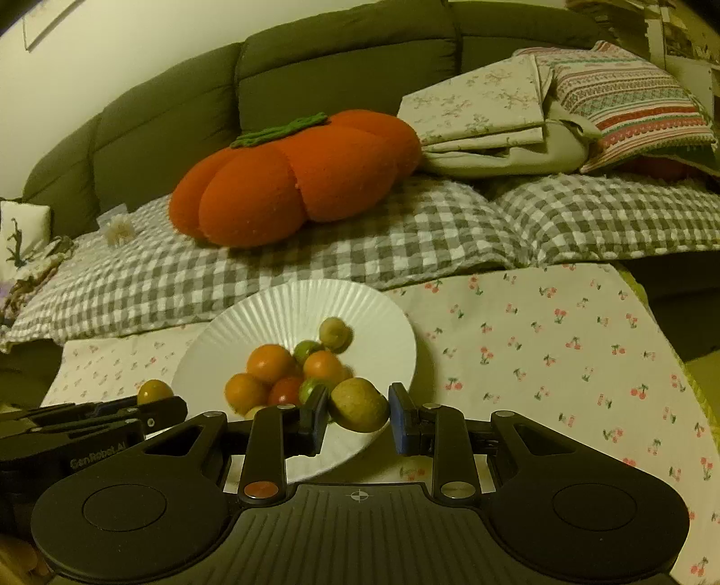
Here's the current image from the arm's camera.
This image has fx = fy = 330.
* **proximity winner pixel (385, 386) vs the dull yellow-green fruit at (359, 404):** The dull yellow-green fruit at (359, 404)
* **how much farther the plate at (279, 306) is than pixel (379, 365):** 0.074 metres
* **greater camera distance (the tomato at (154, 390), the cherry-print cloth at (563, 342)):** The cherry-print cloth
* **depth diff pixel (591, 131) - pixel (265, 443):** 0.263 metres
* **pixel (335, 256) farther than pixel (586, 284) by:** 0.081 metres
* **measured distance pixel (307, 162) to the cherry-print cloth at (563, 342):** 0.310 metres
